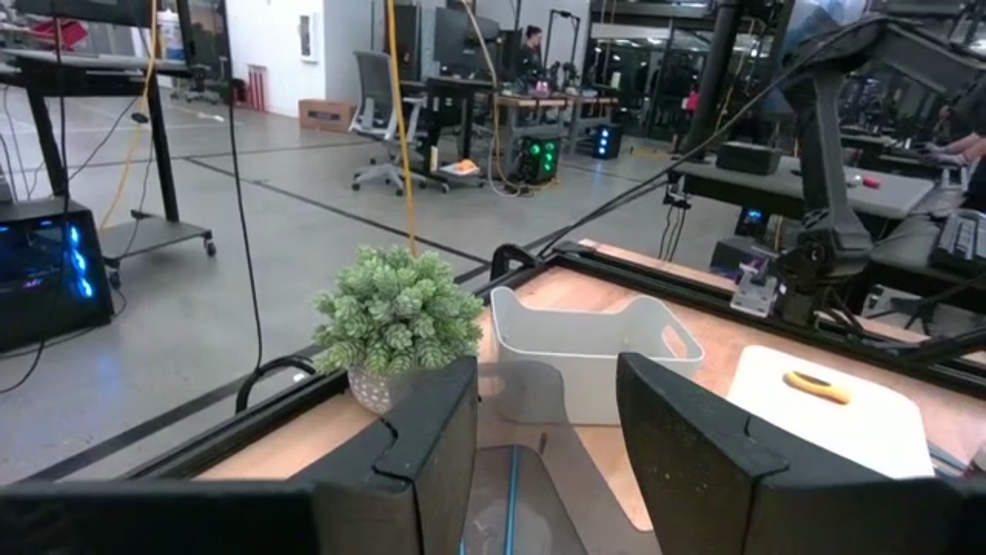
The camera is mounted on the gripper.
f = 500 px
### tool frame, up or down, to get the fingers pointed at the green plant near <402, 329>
Go down.

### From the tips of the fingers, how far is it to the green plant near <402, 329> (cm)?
About 30.5 cm straight-line.

